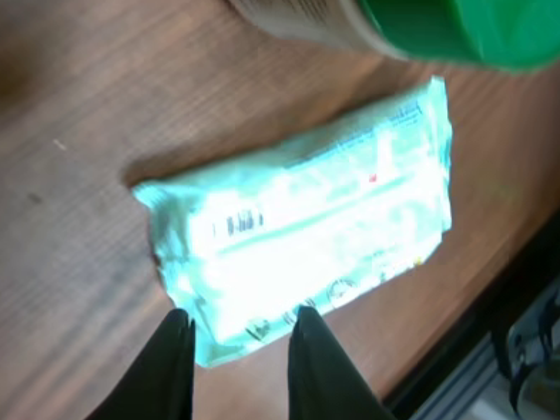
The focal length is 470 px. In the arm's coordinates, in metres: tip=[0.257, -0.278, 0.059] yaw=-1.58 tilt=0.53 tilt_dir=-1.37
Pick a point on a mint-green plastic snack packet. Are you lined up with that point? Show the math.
Mint-green plastic snack packet: pixel (294, 224)
Spot straight below the gripper: (127, 206)
Error right in the image ≈ 0.052 m
Error up in the image ≈ -0.010 m
Image right, in the arm's axes = (cos(yaw), sin(yaw)) = (cos(-1.58), sin(-1.58)) = (-0.009, -1.000)
Image up, in the arm's axes = (-sin(yaw), cos(yaw)) = (1.000, -0.009)
Move = error right · image right + error up · image up = 0.052 · (-0.009, -1.000) + (-0.010) · (1.000, -0.009) = (-0.010, -0.052) m
Goal = tip + move = (0.257, -0.278) + (-0.010, -0.052) = (0.247, -0.330) m
Length of the move = √((-0.010)² + (-0.052)²) = 0.053 m
Lined up (within 0.02 m)? 0.053 ≥ 0.02, so no
